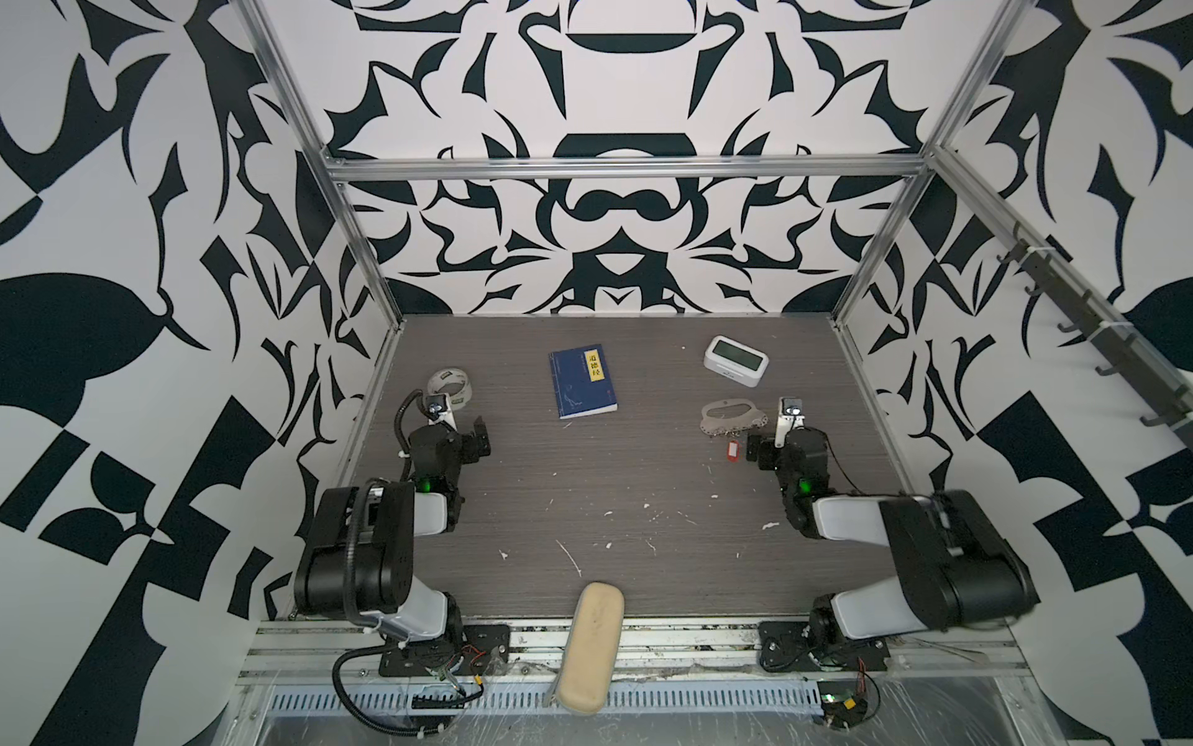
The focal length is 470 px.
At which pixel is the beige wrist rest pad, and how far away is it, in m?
(593, 648), 0.724 m
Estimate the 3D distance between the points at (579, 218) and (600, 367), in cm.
34.1
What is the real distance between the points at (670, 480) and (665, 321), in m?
0.457
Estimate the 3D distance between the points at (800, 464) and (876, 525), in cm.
18.3
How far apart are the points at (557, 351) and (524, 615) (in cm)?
57.6
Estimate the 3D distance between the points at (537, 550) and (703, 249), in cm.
75.1
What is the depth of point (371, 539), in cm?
47.0
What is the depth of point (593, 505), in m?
0.911
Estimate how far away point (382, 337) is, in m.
1.241
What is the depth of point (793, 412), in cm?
80.9
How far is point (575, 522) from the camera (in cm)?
89.2
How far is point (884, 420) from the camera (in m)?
1.099
